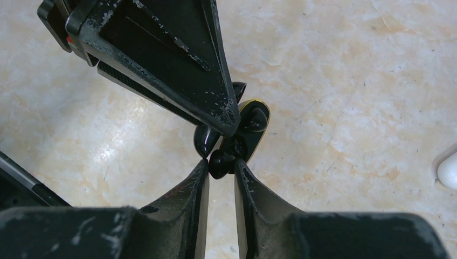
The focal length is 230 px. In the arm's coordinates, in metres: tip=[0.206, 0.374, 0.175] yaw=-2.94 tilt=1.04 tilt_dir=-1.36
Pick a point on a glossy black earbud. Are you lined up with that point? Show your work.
Glossy black earbud: at (221, 164)
Where the gripper would land, going straight down: (222, 163)
Gap right in the image ≈ 0.000 m
Gap up in the image ≈ -0.001 m
Image right, in the arm's axes = (cos(yaw), sin(yaw)) = (cos(-2.94), sin(-2.94)) = (-0.980, -0.200)
Image up, in the arm's axes = (-sin(yaw), cos(yaw)) = (0.200, -0.980)
Move = gap right · image right + gap up · image up = 0.000 · (-0.980, -0.200) + (-0.001) · (0.200, -0.980) = (0.000, 0.001) m
Goal = tip + move = (0.206, 0.374) + (0.000, 0.001) = (0.206, 0.375) m
Distance to move = √(0.000² + 0.001²) = 0.001 m
Lined up (within 0.02 m)? 0.001 < 0.02, so yes
